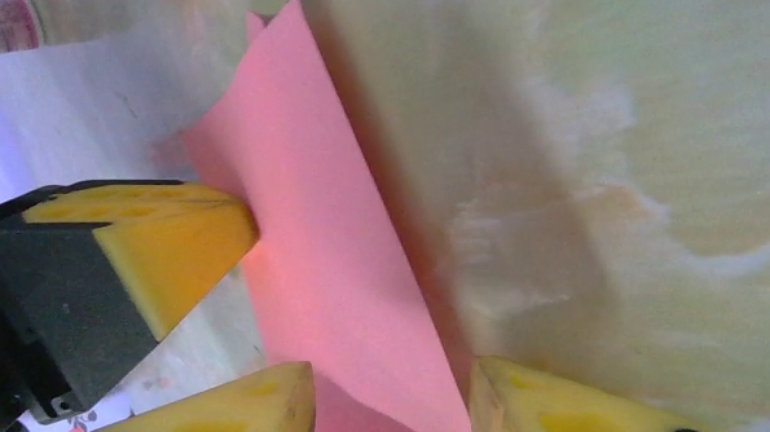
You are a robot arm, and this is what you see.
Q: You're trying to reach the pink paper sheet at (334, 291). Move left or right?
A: Easy: left.
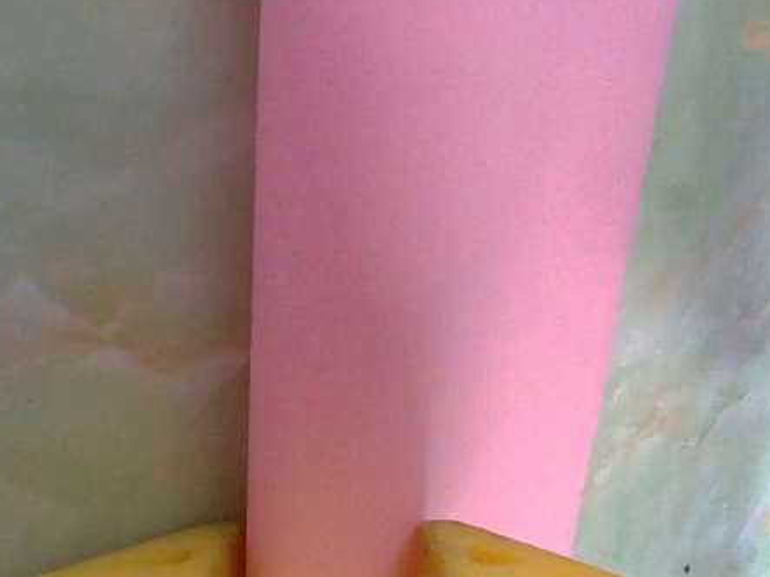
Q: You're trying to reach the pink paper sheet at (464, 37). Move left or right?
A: Easy: right.
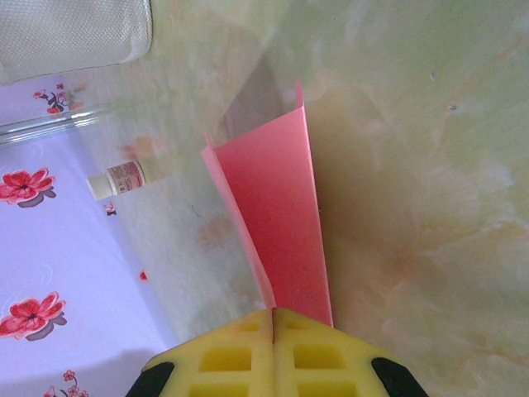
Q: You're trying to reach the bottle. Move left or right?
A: Easy: left.
